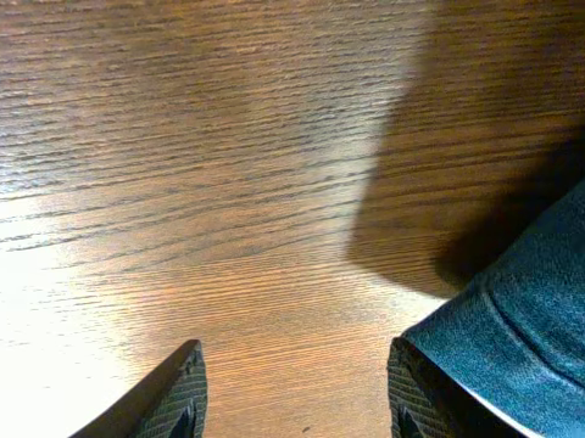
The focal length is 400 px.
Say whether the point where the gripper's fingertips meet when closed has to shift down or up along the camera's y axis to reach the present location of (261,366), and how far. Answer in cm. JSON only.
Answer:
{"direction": "down", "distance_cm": 3.3}

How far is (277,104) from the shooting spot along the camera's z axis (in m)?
0.103

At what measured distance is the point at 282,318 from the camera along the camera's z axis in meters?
0.159

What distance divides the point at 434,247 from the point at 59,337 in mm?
142

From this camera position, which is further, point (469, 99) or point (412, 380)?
point (469, 99)

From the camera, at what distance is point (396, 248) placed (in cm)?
14.5

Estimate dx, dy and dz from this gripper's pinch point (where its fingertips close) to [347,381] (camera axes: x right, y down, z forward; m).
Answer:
(0.027, 0.050, 0.107)

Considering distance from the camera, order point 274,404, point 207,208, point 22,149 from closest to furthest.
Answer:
1. point 22,149
2. point 207,208
3. point 274,404

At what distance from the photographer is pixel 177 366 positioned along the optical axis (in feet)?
0.255

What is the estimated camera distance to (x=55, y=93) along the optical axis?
9.2 centimetres

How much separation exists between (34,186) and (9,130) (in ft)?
0.054

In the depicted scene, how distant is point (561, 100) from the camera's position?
0.382 feet

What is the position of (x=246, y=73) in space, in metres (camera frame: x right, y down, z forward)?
(-0.011, -0.035, 0.097)

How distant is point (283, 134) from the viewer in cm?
10.8

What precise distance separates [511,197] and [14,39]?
150 mm

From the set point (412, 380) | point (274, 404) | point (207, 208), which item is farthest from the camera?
point (274, 404)

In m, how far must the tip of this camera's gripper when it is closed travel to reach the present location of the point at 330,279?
0.057

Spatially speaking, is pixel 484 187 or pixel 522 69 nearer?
pixel 522 69

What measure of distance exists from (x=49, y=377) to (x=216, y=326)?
7.0cm

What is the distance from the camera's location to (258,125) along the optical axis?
10.6 centimetres

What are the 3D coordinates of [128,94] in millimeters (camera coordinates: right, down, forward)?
(-39, -30, 95)

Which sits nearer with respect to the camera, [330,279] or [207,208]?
[207,208]

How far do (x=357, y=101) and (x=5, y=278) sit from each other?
0.118 m

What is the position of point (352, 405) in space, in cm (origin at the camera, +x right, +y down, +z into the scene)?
(3.4, 10.6, 22.1)

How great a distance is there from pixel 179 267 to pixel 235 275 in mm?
19

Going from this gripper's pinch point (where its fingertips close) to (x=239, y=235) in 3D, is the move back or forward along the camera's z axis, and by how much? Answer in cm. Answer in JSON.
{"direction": "forward", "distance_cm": 3.3}

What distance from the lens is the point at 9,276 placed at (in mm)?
122
